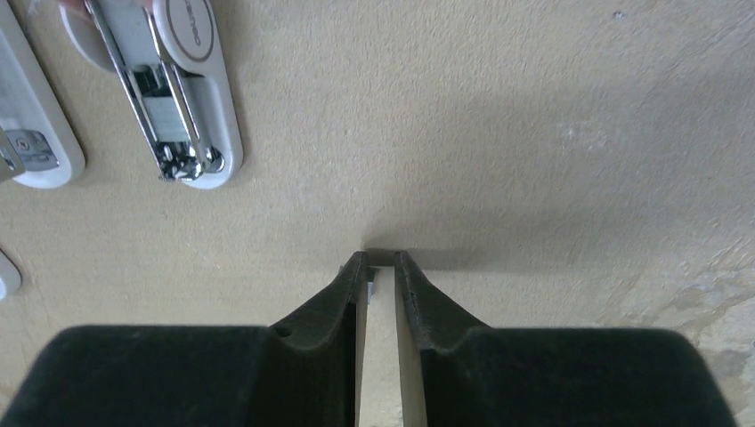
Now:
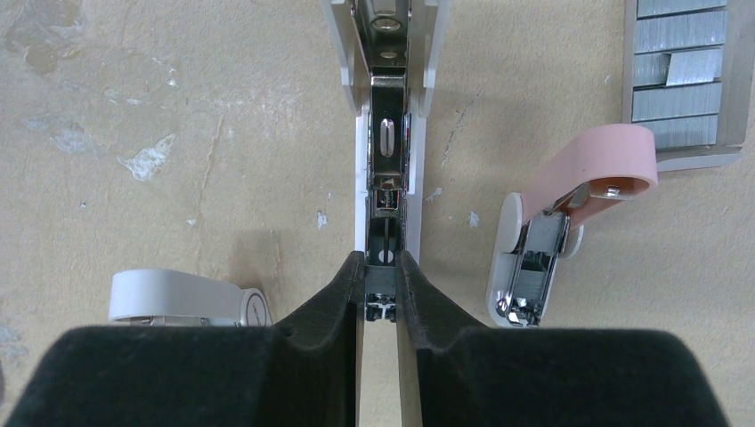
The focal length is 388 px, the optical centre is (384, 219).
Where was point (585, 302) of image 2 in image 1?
[301, 141]
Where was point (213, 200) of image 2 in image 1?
out of view
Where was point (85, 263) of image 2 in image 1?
out of view
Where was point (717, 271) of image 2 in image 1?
[476, 67]
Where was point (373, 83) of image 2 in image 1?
out of view
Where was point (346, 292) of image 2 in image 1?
on the gripper
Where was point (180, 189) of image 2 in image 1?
out of view
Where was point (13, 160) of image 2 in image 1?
out of view
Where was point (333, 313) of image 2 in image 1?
on the gripper
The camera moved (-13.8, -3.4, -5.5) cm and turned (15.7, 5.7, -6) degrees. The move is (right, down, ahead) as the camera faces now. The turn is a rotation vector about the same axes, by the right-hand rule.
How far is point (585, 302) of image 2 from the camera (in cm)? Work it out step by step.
Same point in image 1: (301, 141)
Lens distortion: small
Corrected for the turn = (301, 141) rotated by (-15.7, -5.7, 6) degrees = (265, 237)
Shift in x = 265 - 585 = -320 px
Pixels from centre = 265 - 384 = -119 px
Depth = (focal length * move right - pixels from centre * move ahead) / shift = (388 * (-13.8) - (-119) * (-5.5)) / (-320) = (-5354.4 - 654.5) / (-320) = -6008.9 / (-320) = 18.8 cm
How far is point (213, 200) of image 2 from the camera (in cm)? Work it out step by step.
Same point in image 1: out of view, so can't triangulate
Estimated depth ~ 18.4 cm
